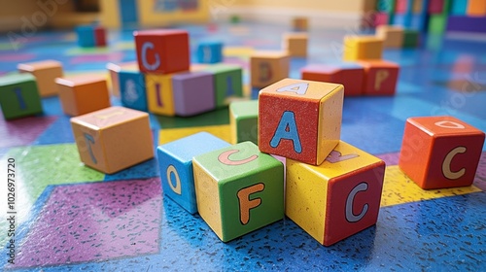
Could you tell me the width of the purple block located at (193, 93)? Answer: around 4.4 centimeters
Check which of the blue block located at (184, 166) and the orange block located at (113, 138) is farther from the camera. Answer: the orange block
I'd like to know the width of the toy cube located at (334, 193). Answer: around 4.3 centimeters
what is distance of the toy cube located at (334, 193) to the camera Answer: around 26.1 centimeters
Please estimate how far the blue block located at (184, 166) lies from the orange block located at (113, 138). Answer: around 8.1 centimeters
